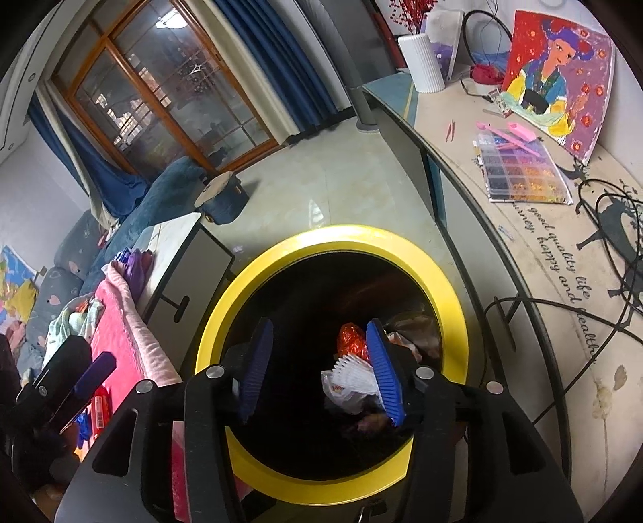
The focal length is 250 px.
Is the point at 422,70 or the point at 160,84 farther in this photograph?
the point at 160,84

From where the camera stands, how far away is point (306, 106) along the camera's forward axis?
1.513m

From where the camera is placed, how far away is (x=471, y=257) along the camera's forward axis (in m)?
0.436

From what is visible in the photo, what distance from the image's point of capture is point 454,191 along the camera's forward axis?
39.8 cm

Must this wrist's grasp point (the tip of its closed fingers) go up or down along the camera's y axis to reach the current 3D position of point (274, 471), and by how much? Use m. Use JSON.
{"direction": "down", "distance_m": 0.139}

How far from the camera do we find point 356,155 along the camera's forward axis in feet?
4.430

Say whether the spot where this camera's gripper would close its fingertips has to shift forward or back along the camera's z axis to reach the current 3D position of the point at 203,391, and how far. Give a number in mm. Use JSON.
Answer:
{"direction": "back", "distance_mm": 66}

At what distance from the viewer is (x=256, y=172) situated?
1886 mm

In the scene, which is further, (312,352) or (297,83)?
(297,83)

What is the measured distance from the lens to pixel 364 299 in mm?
333

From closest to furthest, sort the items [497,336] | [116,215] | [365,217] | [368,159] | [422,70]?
[497,336]
[422,70]
[365,217]
[368,159]
[116,215]

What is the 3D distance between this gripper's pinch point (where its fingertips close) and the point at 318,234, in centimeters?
15.6

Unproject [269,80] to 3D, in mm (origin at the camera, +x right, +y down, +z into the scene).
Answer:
(-352, -1280, 1350)

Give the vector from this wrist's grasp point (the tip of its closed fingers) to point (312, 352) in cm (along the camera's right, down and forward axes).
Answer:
(-1.2, 10.3, 24.6)

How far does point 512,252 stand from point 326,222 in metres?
0.918

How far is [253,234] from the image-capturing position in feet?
4.346

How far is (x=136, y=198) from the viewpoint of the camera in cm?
179.8

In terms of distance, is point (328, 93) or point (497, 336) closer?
point (497, 336)

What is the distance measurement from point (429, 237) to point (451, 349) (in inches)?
29.40

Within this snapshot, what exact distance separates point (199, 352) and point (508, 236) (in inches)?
15.69

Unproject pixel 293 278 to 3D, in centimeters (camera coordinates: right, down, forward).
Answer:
(-3.1, 1.8, 30.0)

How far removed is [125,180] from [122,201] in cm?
24.2

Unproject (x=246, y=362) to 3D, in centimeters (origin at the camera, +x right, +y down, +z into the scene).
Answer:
(-2.6, 3.5, 8.1)

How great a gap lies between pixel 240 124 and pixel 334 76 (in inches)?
38.54

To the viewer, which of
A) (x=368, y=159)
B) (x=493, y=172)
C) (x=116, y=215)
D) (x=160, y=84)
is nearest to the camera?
(x=493, y=172)

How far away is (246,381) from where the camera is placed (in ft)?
0.240

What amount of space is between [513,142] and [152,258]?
110.1cm
